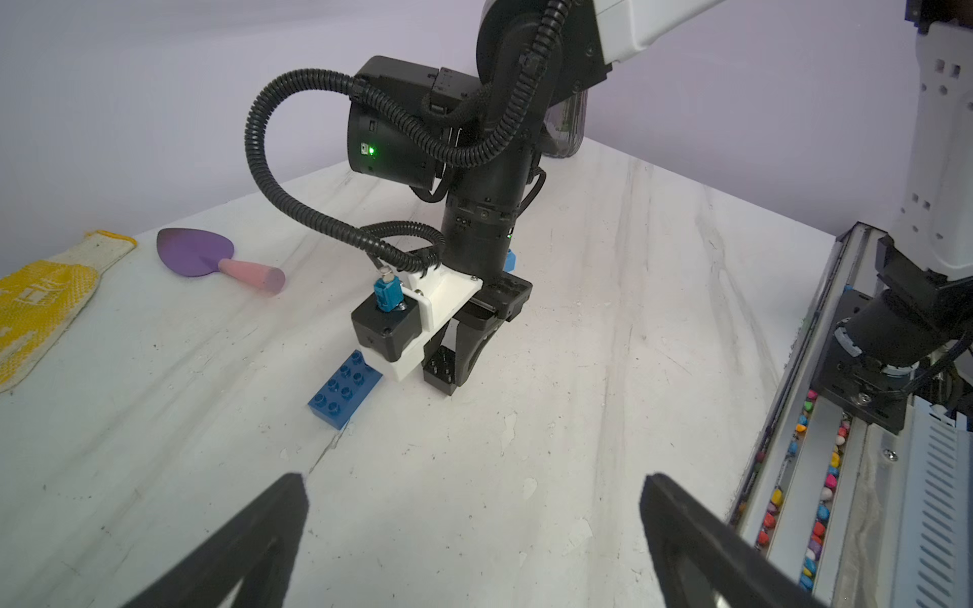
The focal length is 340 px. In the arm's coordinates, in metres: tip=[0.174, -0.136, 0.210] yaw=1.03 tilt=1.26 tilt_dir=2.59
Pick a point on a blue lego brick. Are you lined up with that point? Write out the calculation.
Blue lego brick: pixel (339, 397)
Spot straight below the gripper: (472, 599)
Gap right in the image: about -0.124 m
Gap up in the image: about 0.131 m
Image right, in the arm's axes = (cos(yaw), sin(yaw)) = (cos(1.03), sin(1.03)) = (0.515, 0.857)
Image up, in the arm's axes = (-sin(yaw), cos(yaw)) = (-0.857, 0.515)
Move = gap right * image right + gap up * image up = -0.124 * (0.515, 0.857) + 0.131 * (-0.857, 0.515) = (-0.176, -0.039) m
Goal = tip + move = (0.174, -0.136) + (-0.176, -0.039) = (-0.002, -0.175) m
Distance to move = sqrt((-0.176)^2 + (-0.039)^2) = 0.180 m
Lined up (within 0.02 m)? 0.180 >= 0.02, so no
